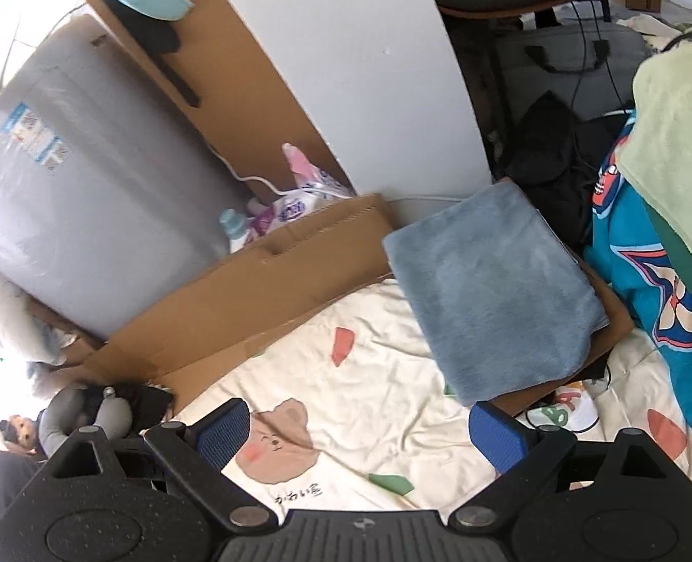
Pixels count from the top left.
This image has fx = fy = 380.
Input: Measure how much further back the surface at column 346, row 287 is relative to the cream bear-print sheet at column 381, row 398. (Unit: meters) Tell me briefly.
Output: by 0.136 meters
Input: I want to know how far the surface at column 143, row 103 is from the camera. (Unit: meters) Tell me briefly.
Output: 0.679 meters or so.
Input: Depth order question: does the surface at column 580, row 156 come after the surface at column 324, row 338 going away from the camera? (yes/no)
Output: no
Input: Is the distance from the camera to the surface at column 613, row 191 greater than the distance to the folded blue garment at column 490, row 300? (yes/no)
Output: no
